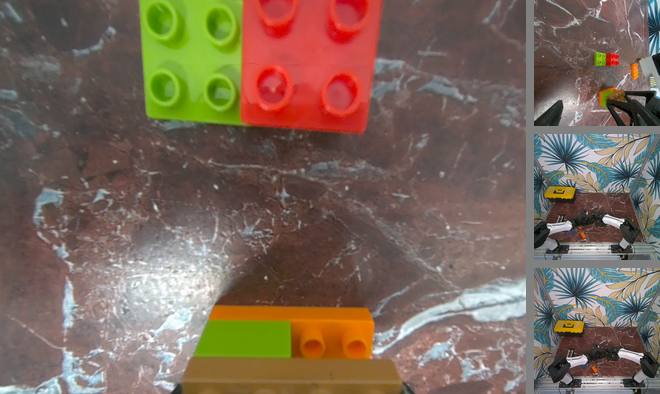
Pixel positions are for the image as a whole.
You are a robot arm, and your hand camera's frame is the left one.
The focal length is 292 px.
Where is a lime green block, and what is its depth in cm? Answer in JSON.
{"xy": [245, 339], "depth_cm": 10.2}
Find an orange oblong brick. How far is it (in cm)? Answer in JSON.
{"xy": [329, 324], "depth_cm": 11.1}
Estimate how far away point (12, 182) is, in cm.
10.6
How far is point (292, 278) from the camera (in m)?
0.117
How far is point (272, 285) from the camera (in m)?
0.118
